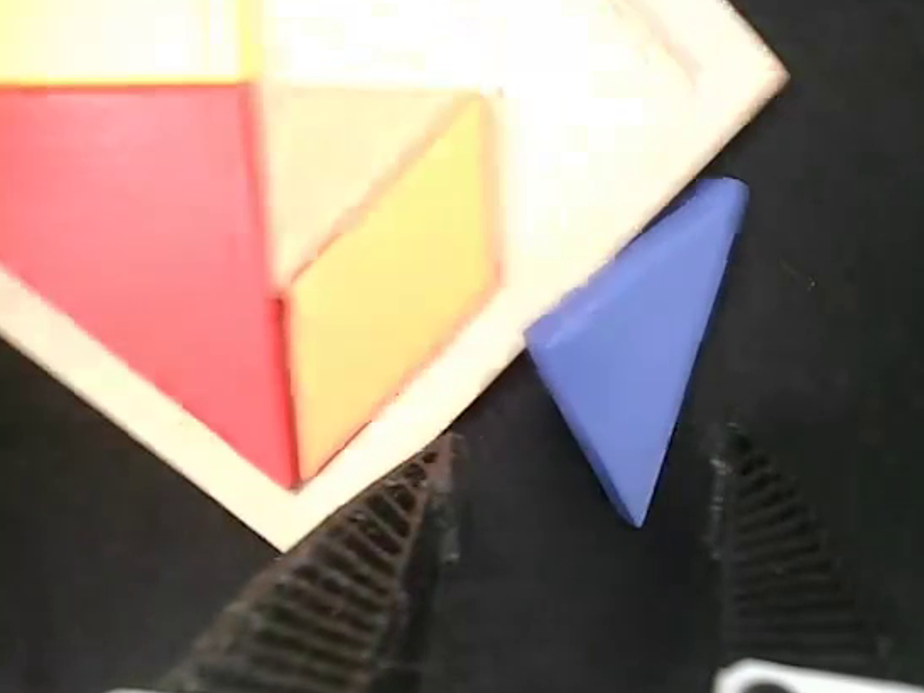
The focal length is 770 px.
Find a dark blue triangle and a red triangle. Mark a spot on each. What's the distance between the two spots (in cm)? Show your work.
Dark blue triangle: at (614, 350), depth ≈ 13.6 cm
Red triangle: at (130, 217), depth ≈ 13.0 cm
Offset across the image ≈ 8.5 cm
Depth offset = 13.6 - 13.0 = 0.6 cm
Total distance = sqrt(offset across the image^2 + depth offset^2) = sqrt(8.5^2 + 0.6^2) = 8.5 cm
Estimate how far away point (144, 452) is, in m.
0.144
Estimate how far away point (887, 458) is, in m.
0.159
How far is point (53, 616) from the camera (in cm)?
14.9
